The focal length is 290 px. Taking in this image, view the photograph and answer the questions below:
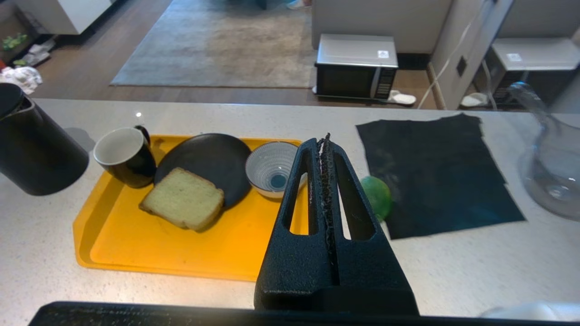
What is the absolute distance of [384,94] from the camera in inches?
70.49

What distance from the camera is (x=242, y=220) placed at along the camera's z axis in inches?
20.79

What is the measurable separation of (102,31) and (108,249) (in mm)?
2873

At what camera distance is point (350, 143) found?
2.021 feet

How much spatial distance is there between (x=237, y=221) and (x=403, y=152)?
353 millimetres

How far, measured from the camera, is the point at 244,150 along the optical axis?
0.596 metres

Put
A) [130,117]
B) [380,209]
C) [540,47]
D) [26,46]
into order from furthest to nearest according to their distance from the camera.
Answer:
[26,46] > [540,47] > [130,117] > [380,209]

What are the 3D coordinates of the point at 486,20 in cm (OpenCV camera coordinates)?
(87.2, -64.2, 129.5)

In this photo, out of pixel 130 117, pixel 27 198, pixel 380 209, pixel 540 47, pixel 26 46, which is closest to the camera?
pixel 380 209

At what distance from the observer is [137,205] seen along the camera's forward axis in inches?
20.33

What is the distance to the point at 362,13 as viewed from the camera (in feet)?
5.761

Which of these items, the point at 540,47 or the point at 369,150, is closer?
the point at 369,150

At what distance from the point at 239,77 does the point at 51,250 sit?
5.737 feet

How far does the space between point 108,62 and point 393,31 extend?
214.6 cm

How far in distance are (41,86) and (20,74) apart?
14.7 centimetres

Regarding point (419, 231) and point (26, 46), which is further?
point (26, 46)

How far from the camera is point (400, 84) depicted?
6.380 ft

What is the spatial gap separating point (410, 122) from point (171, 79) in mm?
1919

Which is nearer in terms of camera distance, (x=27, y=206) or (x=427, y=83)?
(x=27, y=206)

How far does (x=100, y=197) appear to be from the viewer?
1.781ft

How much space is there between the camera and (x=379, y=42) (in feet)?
5.873

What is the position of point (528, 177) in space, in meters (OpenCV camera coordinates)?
(0.412, 0.024, 0.504)

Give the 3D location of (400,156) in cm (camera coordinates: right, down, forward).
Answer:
(21.7, -1.4, 58.3)
